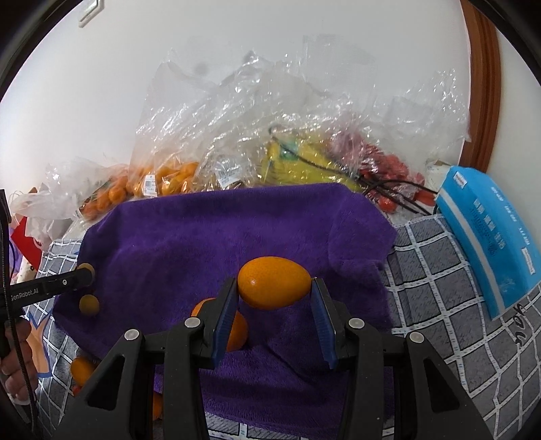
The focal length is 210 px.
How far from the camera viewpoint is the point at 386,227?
173 millimetres

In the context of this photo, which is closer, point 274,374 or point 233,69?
point 274,374

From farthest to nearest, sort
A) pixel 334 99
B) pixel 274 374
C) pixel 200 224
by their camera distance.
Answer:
pixel 200 224 → pixel 334 99 → pixel 274 374

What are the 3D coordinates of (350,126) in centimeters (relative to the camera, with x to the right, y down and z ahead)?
(8.5, -11.5, 20.1)

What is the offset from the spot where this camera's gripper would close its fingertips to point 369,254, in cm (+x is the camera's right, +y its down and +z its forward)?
(7.4, -1.8, 2.2)

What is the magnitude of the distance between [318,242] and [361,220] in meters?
0.048

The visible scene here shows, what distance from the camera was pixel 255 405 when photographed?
100 millimetres

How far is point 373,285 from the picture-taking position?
10.3cm

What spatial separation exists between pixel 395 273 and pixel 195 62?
0.415 m

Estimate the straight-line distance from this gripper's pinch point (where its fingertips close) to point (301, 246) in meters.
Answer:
0.078

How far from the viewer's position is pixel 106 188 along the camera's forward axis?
1.075 feet

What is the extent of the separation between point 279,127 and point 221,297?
0.223 metres

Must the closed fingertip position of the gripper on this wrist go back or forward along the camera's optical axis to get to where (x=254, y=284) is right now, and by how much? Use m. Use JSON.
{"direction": "back", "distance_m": 0.023}

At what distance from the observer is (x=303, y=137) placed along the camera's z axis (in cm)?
23.2

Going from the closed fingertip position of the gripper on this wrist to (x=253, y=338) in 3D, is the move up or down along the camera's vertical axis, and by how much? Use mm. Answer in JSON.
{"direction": "down", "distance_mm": 44}

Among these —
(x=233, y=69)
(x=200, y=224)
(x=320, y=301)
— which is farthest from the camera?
(x=233, y=69)

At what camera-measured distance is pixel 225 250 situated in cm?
20.8

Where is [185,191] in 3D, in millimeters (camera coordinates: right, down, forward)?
(-136, -60, 294)

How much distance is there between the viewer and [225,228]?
23.1 cm

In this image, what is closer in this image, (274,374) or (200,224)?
(274,374)

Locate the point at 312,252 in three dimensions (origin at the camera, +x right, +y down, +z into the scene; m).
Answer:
(0.036, 0.020, 0.192)

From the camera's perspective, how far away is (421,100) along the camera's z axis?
0.759 feet

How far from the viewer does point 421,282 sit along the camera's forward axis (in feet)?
0.489

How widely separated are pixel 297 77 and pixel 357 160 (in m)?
0.116

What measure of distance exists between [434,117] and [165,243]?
41.3 centimetres

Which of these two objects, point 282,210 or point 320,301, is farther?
point 282,210

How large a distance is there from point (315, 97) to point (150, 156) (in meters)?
0.283
